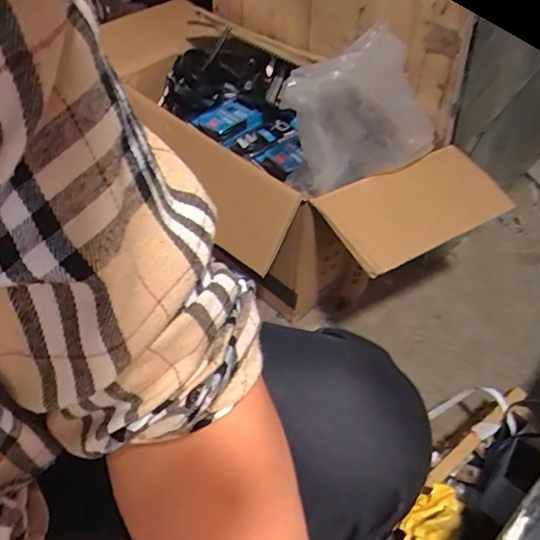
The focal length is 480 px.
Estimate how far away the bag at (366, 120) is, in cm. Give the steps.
Endpoints: (286, 182), (434, 130)
Physical span ≈ 19.8 cm
Span in the image = √((434 − 286)² + (182 − 130)²) = 157 px
Distance from the camera = focal length × physical span ÷ span in the image = 480 × 19.8 ÷ 157 = 60.5 cm
